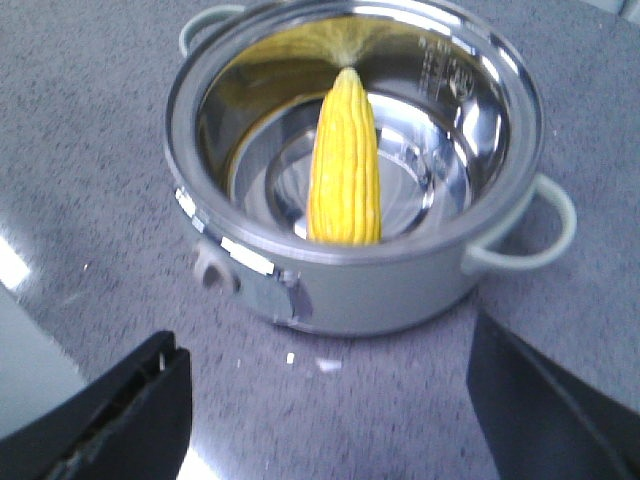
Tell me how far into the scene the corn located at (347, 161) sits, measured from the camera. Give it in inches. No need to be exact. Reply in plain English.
The distance from the camera to the corn located at (347, 161) is 13 inches.
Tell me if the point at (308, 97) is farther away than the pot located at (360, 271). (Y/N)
Y.
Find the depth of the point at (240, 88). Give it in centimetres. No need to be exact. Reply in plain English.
The range from the camera to the point at (240, 88) is 37 centimetres.
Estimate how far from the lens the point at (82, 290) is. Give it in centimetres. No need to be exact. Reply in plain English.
The distance from the camera to the point at (82, 290) is 40 centimetres.
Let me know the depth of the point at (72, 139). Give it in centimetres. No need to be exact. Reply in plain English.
Along the camera's viewing axis, the point at (72, 139) is 48 centimetres out.
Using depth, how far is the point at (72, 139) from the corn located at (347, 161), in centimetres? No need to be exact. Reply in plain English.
Measured point to point, the point at (72, 139) and the corn located at (347, 161) are 30 centimetres apart.
